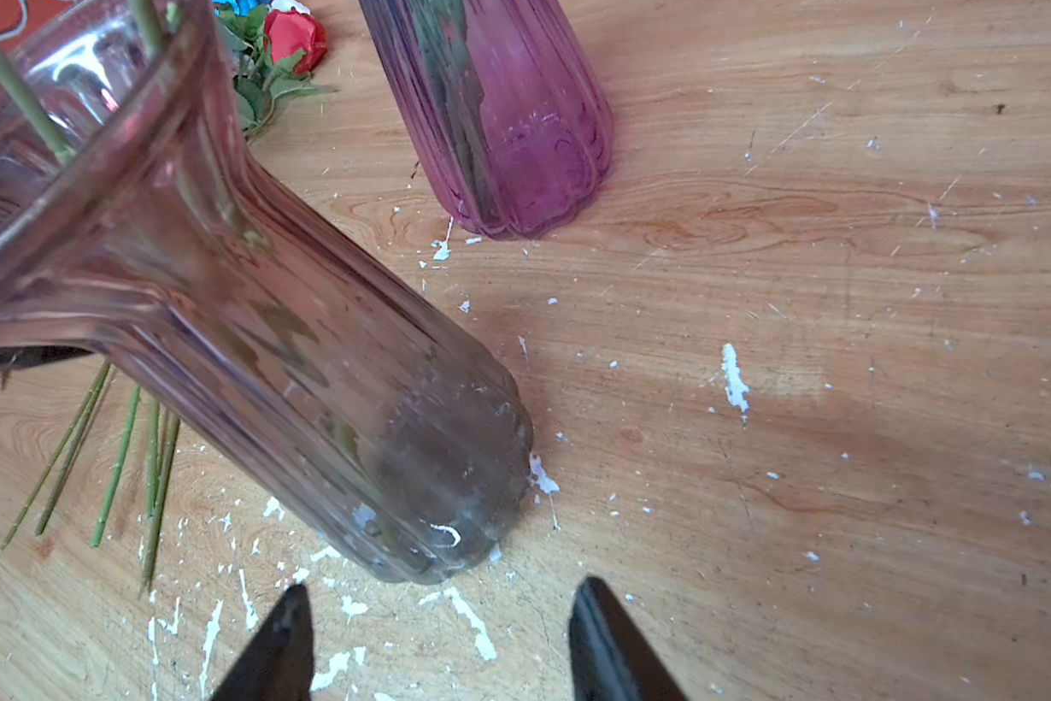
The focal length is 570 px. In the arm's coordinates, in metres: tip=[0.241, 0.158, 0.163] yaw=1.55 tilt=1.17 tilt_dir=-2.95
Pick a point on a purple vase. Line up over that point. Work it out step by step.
Purple vase: pixel (478, 50)
Where the gripper would land: (639, 695)
Error right in the image ~ -0.005 m
Error up in the image ~ 0.216 m
Image right, in the arm's axes = (cos(yaw), sin(yaw)) = (cos(1.55), sin(1.55)) = (0.021, 1.000)
Image up, in the arm's axes = (-sin(yaw), cos(yaw)) = (-1.000, 0.021)
Move = error right * image right + error up * image up = -0.005 * (0.021, 1.000) + 0.216 * (-1.000, 0.021) = (-0.216, 0.000) m
Goal = tip + move = (0.241, 0.158) + (-0.216, 0.000) = (0.025, 0.158) m
Distance to move = sqrt((-0.216)**2 + 0.000**2) = 0.216 m
Lined up before the move (within 0.02 m)? 0.216 >= 0.02, so no
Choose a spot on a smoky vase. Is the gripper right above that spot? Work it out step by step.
Smoky vase: pixel (265, 317)
Where the gripper would land: (639, 695)
Error right in the image ~ -0.050 m
Error up in the image ~ 0.066 m
Image right, in the arm's axes = (cos(yaw), sin(yaw)) = (cos(1.55), sin(1.55)) = (0.021, 1.000)
Image up, in the arm's axes = (-sin(yaw), cos(yaw)) = (-1.000, 0.021)
Move = error right * image right + error up * image up = -0.050 * (0.021, 1.000) + 0.066 * (-1.000, 0.021) = (-0.067, -0.049) m
Goal = tip + move = (0.241, 0.158) + (-0.067, -0.049) = (0.174, 0.109) m
Distance to move = sqrt((-0.067)**2 + (-0.049)**2) = 0.083 m
Lined up (within 0.02 m)? 0.083 >= 0.02, so no
